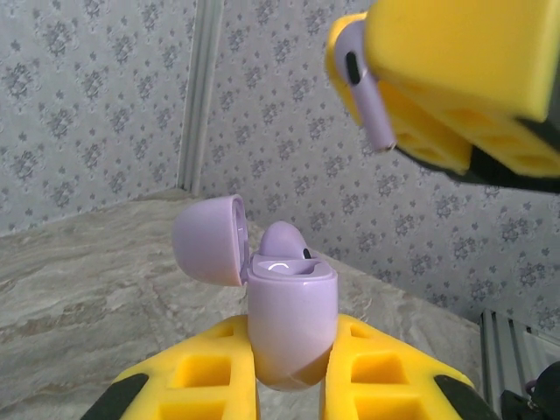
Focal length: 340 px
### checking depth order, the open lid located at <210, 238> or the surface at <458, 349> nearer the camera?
The open lid located at <210, 238>

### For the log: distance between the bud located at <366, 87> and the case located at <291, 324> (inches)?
Approx. 2.1 inches

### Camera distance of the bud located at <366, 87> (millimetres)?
Approx. 76 millimetres

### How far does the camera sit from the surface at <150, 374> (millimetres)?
Approx. 62 millimetres

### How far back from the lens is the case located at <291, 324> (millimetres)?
Approx. 68 millimetres

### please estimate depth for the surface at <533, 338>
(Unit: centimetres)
Approx. 59.2 centimetres

